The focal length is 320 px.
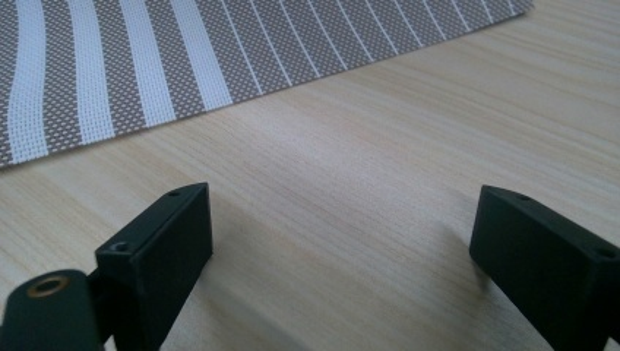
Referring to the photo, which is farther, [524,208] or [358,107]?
[358,107]

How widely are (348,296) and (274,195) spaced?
0.135 ft

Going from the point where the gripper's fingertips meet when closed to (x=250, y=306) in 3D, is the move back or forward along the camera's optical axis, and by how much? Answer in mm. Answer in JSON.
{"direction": "back", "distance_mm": 18}

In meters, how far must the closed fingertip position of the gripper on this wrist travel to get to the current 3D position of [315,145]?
0.021

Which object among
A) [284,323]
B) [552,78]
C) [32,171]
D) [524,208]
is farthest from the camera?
[552,78]

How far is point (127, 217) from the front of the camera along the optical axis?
10.7 centimetres

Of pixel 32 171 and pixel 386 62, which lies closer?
pixel 32 171

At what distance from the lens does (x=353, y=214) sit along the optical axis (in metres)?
0.108

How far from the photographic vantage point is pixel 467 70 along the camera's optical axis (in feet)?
0.457

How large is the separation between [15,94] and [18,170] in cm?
3.7

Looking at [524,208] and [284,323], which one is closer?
[524,208]

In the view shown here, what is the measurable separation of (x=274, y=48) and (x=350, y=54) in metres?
0.035

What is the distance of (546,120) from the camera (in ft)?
0.415

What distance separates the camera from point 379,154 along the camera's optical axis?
4.68 inches

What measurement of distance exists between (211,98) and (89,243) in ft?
0.224

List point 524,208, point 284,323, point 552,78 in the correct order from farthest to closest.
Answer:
point 552,78
point 284,323
point 524,208

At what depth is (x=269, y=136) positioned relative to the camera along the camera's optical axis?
0.122 m

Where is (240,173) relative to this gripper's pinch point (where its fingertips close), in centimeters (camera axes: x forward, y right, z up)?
(0.3, -3.4, 0.7)

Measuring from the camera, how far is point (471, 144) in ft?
0.398

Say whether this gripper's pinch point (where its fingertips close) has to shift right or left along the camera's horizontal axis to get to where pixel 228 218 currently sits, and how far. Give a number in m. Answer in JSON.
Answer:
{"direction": "left", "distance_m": 0.036}

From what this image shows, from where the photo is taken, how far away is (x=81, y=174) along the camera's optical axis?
4.50 inches

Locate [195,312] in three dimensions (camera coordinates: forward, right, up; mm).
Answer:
(93, -34, -40)

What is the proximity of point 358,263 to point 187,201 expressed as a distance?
56mm

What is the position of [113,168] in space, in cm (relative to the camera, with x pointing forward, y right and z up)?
(11.6, -7.2, 0.2)

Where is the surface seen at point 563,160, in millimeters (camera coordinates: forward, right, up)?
(118, 95, 6)

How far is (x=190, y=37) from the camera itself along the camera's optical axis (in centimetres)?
14.8
